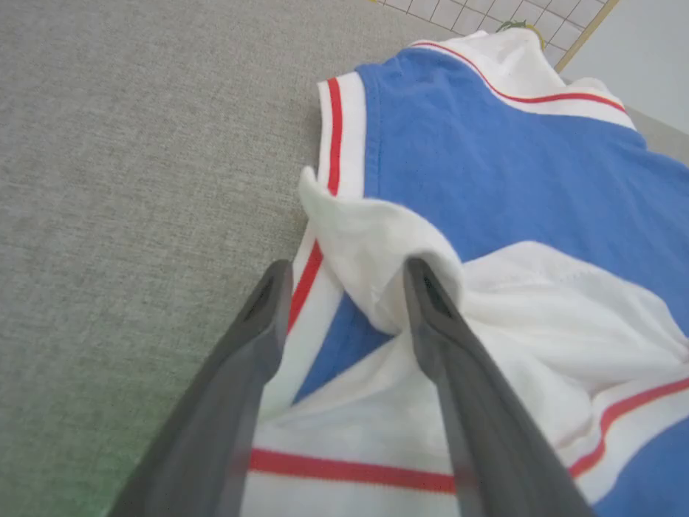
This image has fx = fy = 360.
Question: Q: distance between the surface at x=108, y=481 and the surface at x=572, y=210 in cm? Round it. Don't use digits.
Answer: Twenty-one centimetres

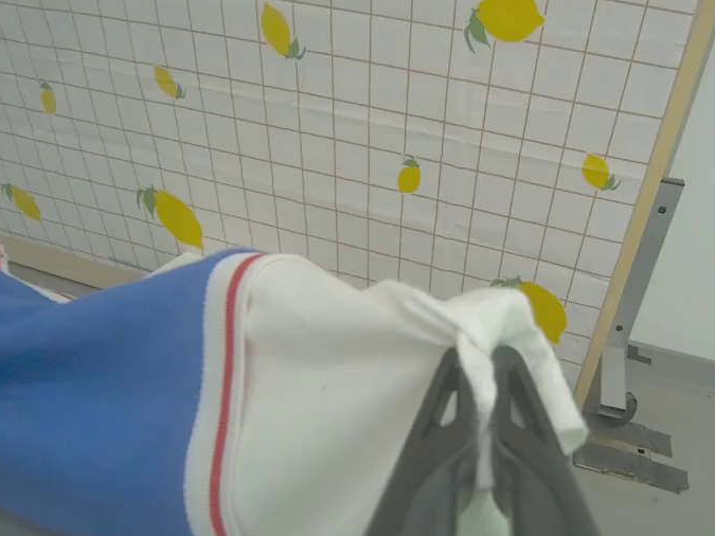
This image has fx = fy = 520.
Question: Q: distance between the surface at x=37, y=113 and the surface at x=501, y=83 in cm? Round it. Don't use digits.
Answer: Sixty-nine centimetres

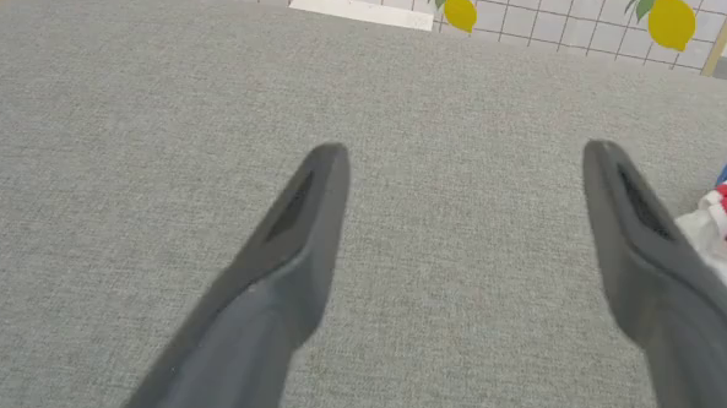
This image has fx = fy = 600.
Question: Q: distance between the surface at x=725, y=342 and the surface at x=683, y=105 in cm? Round it. Don't use digits.
Answer: Thirty-four centimetres

